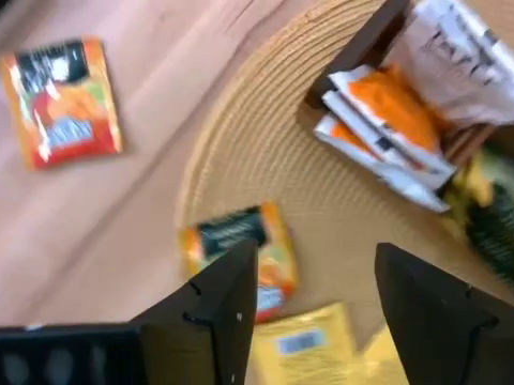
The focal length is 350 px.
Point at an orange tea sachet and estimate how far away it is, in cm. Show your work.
Pixel: (55, 76)
Opposite edges: (47, 46), (72, 159)
Size in the image = √((72 − 47)² + (159 − 46)²) = 116 px
True size ≈ 7.4 cm
Distance from the camera = focal length × true size ÷ size in the image = 350 × 7.4 ÷ 116 = 22.3 cm
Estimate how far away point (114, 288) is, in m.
0.23
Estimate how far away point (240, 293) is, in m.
0.08
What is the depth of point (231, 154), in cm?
22.6
